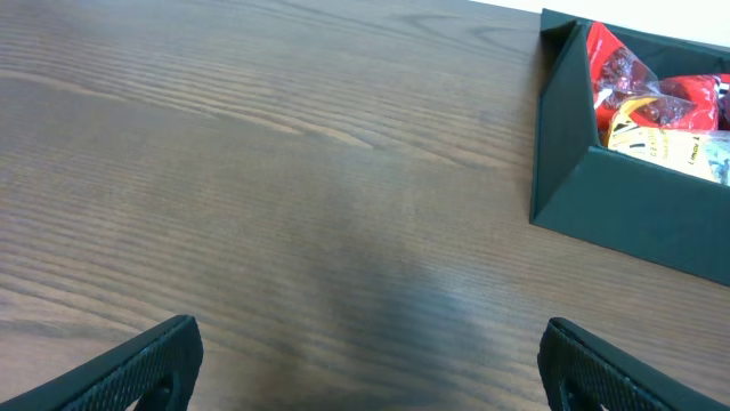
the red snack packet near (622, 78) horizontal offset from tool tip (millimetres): 209 to the right
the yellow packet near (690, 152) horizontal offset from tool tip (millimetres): 216 to the right
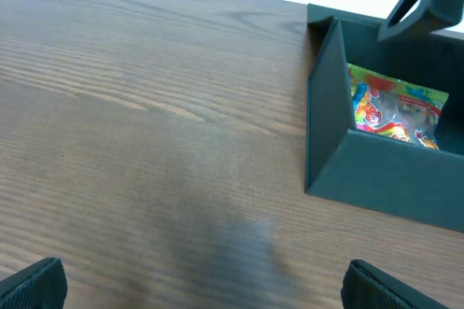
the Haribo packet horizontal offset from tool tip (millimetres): 207 to the right
